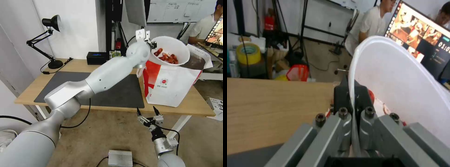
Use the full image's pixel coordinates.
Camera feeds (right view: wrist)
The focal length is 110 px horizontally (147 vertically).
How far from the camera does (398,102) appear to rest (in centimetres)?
23.2

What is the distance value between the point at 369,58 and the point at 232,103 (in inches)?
19.46

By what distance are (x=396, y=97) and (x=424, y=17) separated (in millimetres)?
1193

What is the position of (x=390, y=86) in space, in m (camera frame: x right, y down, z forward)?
(0.106, 0.004, 0.228)

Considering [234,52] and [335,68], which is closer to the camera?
[234,52]

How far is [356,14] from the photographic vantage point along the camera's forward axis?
6.367 feet

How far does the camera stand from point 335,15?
278.0 centimetres

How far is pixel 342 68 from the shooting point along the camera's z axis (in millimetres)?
2596

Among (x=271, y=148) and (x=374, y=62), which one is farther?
(x=271, y=148)

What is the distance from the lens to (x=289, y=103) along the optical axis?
0.50 m

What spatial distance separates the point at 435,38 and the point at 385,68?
4.061 feet

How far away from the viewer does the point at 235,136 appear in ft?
1.14

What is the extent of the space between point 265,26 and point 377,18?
6.540 ft

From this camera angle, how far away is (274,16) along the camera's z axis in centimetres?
221.3

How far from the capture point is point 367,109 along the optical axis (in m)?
0.10

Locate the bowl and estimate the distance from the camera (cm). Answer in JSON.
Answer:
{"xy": [399, 85], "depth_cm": 22.4}

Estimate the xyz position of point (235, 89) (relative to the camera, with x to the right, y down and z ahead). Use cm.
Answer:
(-40.9, 1.5, 44.5)

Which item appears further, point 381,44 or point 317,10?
point 317,10
